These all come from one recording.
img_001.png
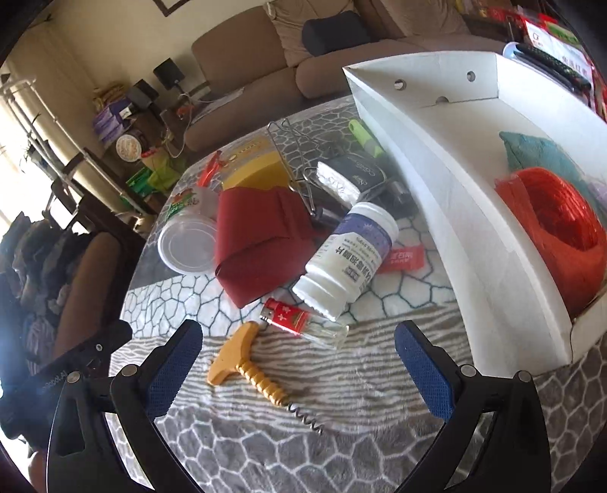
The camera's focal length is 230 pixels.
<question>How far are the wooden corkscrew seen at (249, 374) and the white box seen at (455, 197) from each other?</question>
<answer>about 19.2 cm</answer>
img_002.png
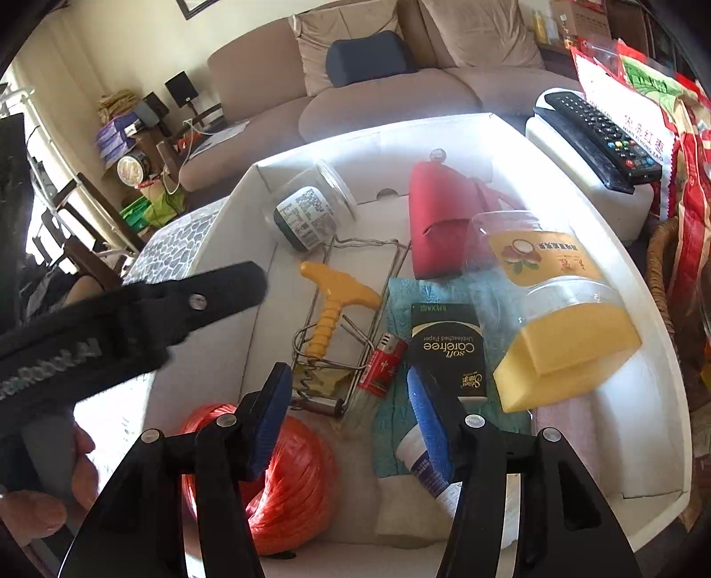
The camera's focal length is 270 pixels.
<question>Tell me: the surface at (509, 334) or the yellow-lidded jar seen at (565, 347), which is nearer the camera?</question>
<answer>the yellow-lidded jar seen at (565, 347)</answer>
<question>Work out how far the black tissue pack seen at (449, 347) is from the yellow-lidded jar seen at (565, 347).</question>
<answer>about 8.0 cm</answer>
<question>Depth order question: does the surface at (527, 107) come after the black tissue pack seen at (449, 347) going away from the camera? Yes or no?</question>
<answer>yes</answer>
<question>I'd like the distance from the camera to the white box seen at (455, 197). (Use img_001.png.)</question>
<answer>about 10.1 cm</answer>
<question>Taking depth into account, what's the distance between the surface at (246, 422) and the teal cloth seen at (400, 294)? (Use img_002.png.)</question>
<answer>about 15.8 cm</answer>
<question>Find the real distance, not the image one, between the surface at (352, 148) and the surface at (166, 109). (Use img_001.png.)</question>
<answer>about 105.0 cm</answer>
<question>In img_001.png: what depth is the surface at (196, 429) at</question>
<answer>about 16.4 cm</answer>
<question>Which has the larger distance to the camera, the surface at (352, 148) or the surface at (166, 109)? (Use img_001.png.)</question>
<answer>the surface at (166, 109)</answer>
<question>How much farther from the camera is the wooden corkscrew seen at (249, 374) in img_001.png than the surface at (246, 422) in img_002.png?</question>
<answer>9.5 cm</answer>
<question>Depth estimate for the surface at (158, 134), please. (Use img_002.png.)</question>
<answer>about 123.1 cm</answer>
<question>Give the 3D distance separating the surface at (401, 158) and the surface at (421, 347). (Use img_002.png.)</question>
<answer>about 22.8 cm</answer>
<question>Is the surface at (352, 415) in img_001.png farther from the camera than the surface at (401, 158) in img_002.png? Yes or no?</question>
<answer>no</answer>
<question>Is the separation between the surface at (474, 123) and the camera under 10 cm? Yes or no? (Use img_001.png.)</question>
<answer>no</answer>
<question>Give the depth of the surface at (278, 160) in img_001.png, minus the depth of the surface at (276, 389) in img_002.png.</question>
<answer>15.7 cm</answer>
